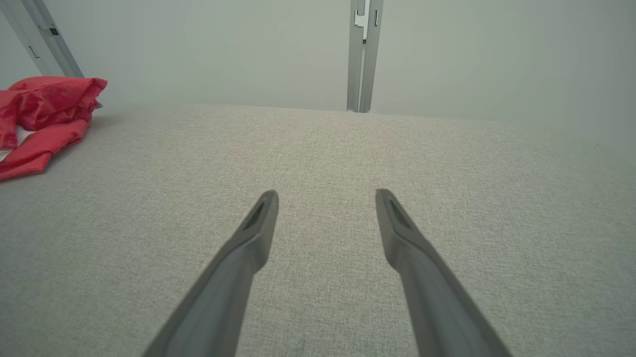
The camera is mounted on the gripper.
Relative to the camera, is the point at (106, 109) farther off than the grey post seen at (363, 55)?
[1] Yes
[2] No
[2] No
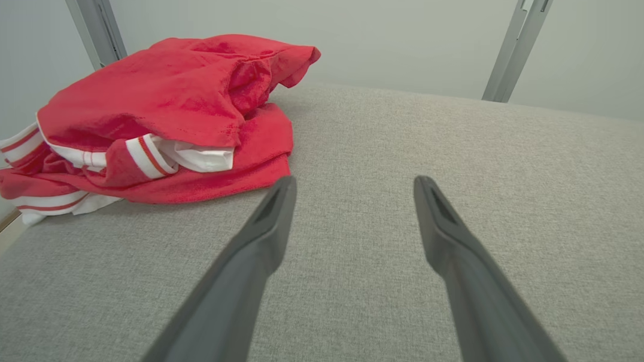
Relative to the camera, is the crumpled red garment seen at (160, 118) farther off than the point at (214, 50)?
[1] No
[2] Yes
[1] No
